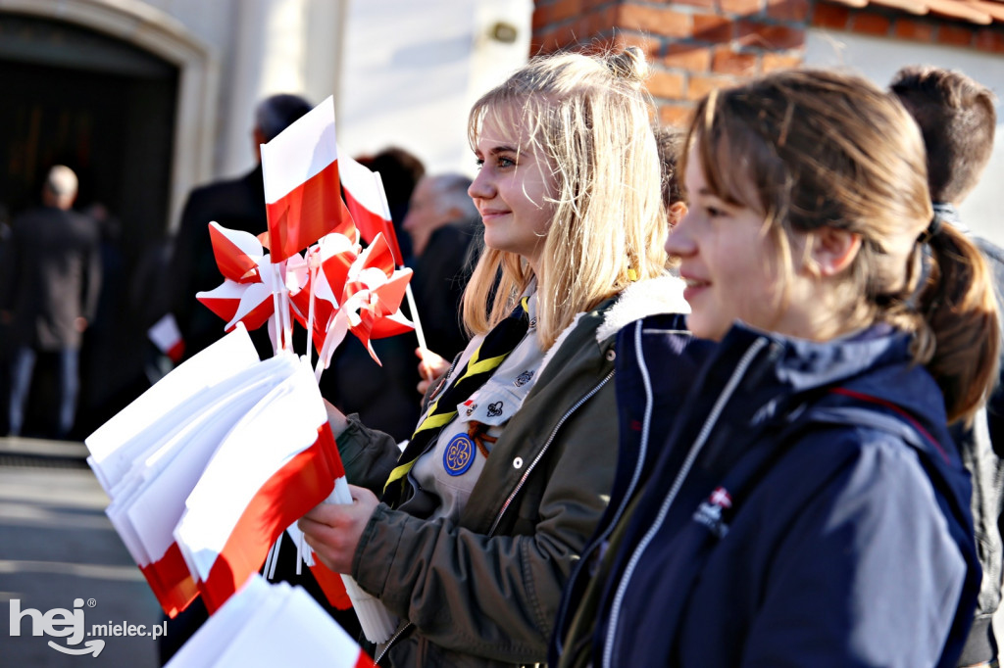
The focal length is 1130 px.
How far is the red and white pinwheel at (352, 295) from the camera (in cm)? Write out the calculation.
Opposite edges: (319, 240), (319, 376)
True size ≈ 27.6 cm
Apparent size = 376 - 240 = 136 px
Distance = focal length · true size / apparent size = 1130 · 27.6 / 136 = 229.3 cm
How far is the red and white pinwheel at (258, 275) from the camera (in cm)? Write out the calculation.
Opposite edges: (197, 293), (305, 318)
True size ≈ 22.8 cm
Apparent size = √((305 - 197)² + (318 - 293)²) = 111 px
Distance = focal length · true size / apparent size = 1130 · 22.8 / 111 = 232.1 cm
